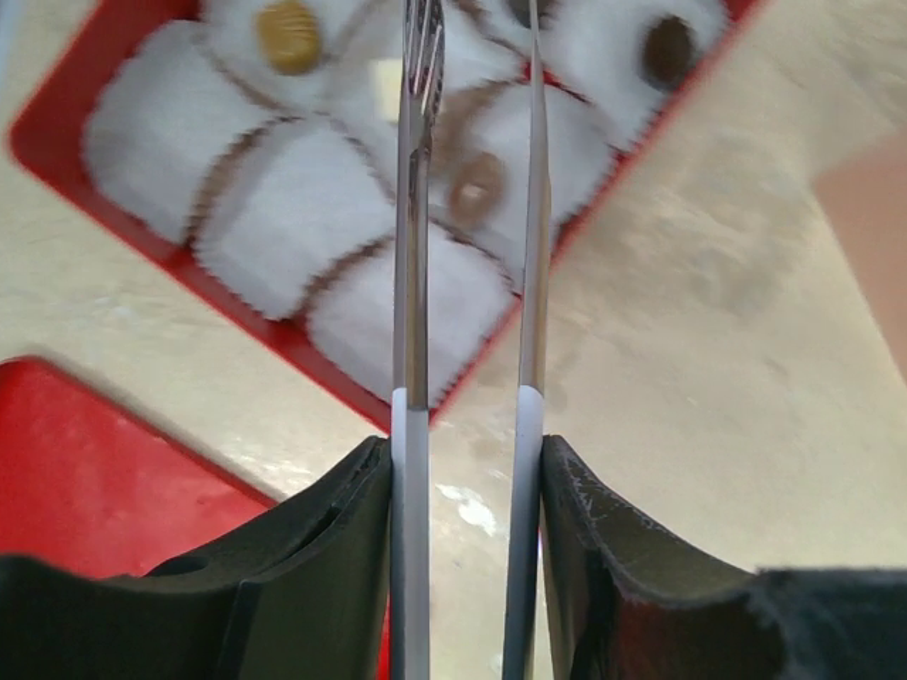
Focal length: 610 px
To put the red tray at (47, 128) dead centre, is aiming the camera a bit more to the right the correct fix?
No
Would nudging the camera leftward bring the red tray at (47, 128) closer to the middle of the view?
Yes
